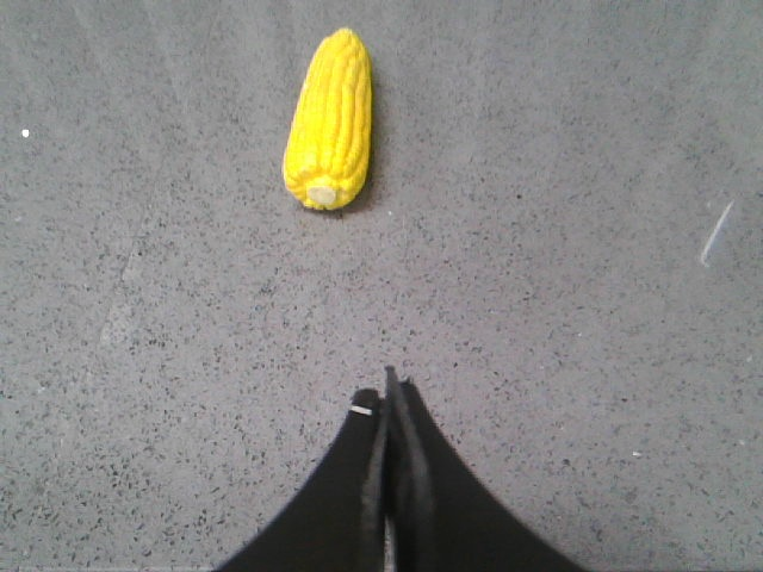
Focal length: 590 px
Operator: Should you shift left or right to be lined up with the corn?
Robot: left
Operator: How much more forward travel do the fingers need to be level with the corn?
Robot: 25.6 centimeters
